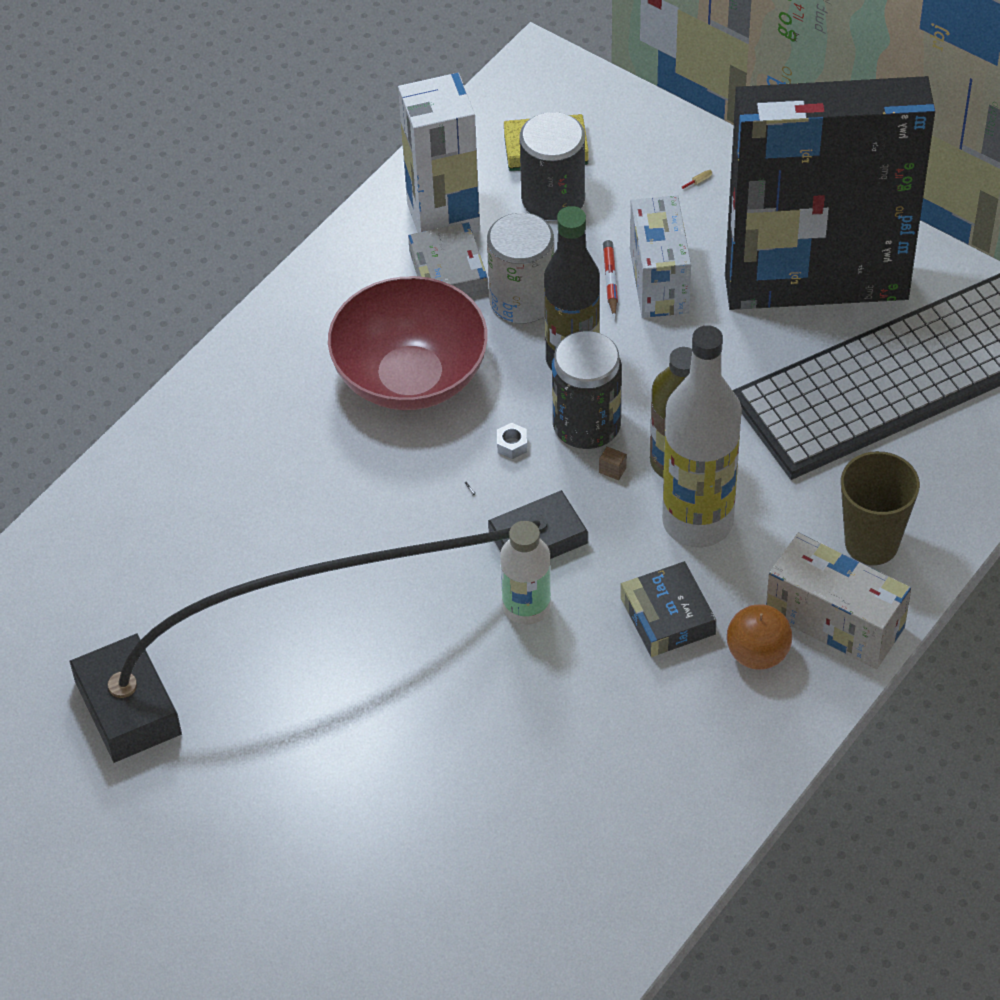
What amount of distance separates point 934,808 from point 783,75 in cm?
95.0

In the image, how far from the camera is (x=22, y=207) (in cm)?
428.3

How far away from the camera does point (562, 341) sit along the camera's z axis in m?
3.002

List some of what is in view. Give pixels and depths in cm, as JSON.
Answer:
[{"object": "block", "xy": [612, 463], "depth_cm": 302.2}, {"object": "box", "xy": [668, 609], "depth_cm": 290.7}]

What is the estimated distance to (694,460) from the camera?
112.87 inches

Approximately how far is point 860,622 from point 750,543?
19.0 cm

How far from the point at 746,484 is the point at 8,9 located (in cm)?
198.7

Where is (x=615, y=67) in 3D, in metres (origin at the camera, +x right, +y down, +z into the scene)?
(0.139, -0.519, 3.408)

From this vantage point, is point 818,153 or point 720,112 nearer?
point 818,153

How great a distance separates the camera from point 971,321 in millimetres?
3142

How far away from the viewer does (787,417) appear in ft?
10.064

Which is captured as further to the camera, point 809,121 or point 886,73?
point 886,73

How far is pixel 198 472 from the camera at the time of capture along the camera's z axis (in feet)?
10.046

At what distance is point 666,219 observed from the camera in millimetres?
3148

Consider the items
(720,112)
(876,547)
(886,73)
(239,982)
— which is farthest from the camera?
(720,112)

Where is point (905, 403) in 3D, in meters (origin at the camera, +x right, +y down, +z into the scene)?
(0.439, -0.104, 3.072)

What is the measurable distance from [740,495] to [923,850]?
0.776 meters

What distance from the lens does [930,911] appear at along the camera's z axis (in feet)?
11.621
